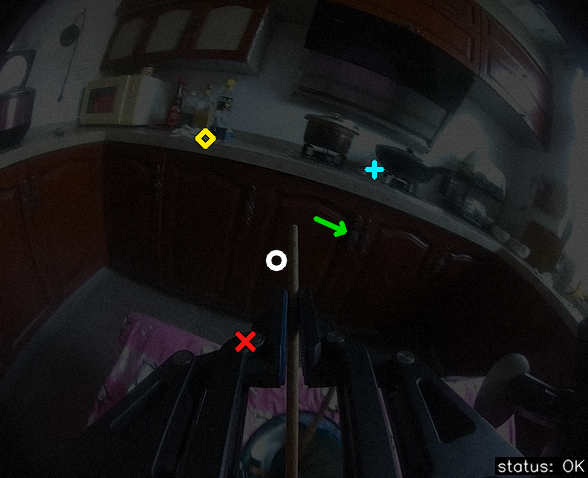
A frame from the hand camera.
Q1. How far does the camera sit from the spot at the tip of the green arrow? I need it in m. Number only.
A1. 0.831

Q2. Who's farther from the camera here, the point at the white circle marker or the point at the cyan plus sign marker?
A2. point at the cyan plus sign marker

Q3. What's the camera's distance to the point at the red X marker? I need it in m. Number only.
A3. 0.077

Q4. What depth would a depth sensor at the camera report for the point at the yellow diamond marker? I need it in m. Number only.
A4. 0.768

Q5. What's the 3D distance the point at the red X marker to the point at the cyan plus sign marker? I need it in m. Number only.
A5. 1.351

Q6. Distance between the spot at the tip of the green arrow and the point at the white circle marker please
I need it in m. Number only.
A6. 0.286

